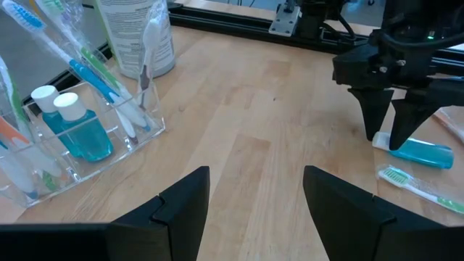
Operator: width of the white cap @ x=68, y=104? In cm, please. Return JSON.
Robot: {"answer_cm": 2.2}
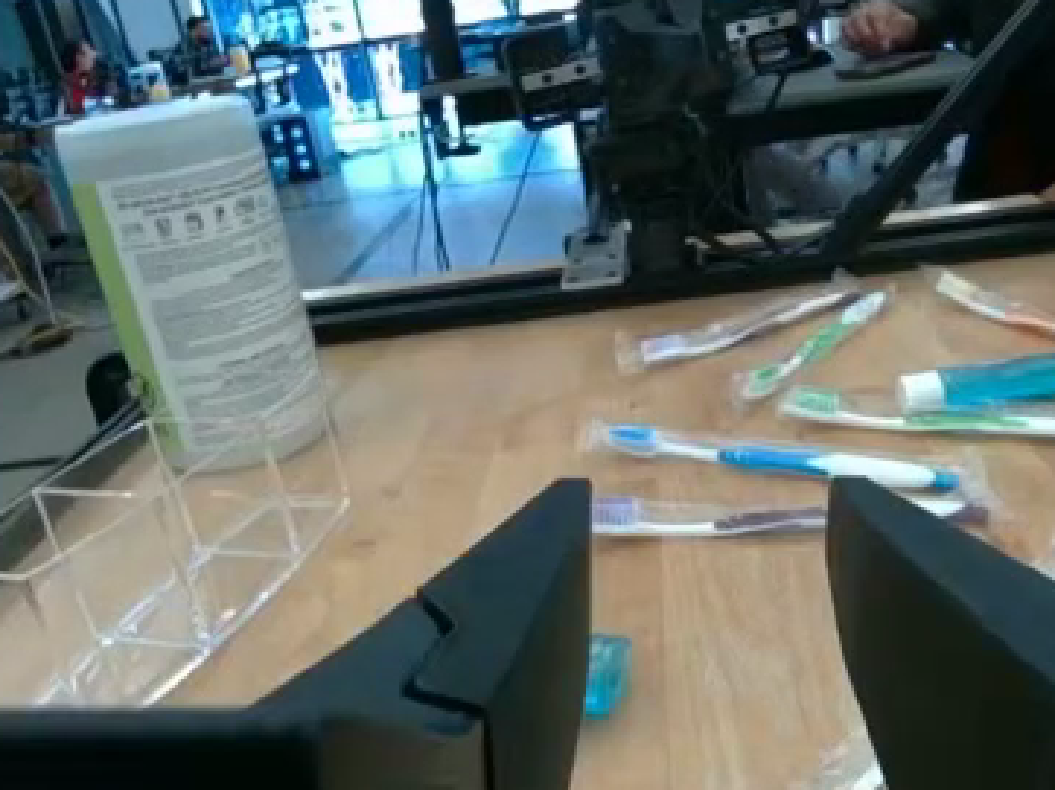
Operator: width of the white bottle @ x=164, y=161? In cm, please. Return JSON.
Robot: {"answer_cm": 10.2}
